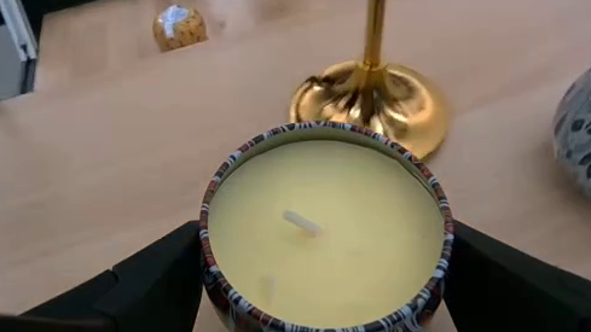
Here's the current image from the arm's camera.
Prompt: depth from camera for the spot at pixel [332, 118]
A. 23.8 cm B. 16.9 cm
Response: B

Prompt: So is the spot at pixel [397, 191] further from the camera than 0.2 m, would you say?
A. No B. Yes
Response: A

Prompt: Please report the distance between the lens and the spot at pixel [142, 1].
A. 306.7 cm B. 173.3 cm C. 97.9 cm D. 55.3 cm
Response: D

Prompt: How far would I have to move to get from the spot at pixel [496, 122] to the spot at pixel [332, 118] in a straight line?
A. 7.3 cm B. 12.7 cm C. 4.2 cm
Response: A

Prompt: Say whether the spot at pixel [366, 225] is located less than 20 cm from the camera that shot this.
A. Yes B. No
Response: A

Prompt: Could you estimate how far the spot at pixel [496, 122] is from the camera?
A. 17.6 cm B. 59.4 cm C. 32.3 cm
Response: A

